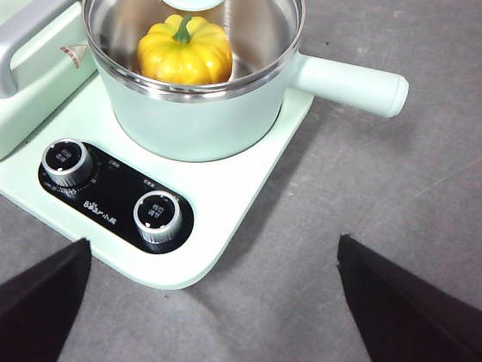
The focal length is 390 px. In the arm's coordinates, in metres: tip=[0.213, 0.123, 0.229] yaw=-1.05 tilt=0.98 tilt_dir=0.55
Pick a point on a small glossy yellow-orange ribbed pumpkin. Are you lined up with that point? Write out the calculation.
Small glossy yellow-orange ribbed pumpkin: pixel (185, 49)
Spot straight below the gripper: (224, 355)
Offset right in the picture ~ -0.027 m
Offset up in the picture ~ 0.204 m
Picture right, in the arm's axes = (cos(yaw), sin(yaw)) = (cos(-1.05), sin(-1.05)) = (0.498, -0.867)
Picture up, in the arm's axes = (-sin(yaw), cos(yaw)) = (0.867, 0.498)
Move = offset right * picture right + offset up * picture up = -0.027 * (0.498, -0.867) + 0.204 * (0.867, 0.498) = (0.163, 0.125) m
Target = tip + move = (0.213, 0.123) + (0.163, 0.125) = (0.376, 0.248) m
Length of the move = sqrt(0.163**2 + 0.125**2) = 0.205 m
Lined up (within 0.02 m)? 0.205 >= 0.02, so no
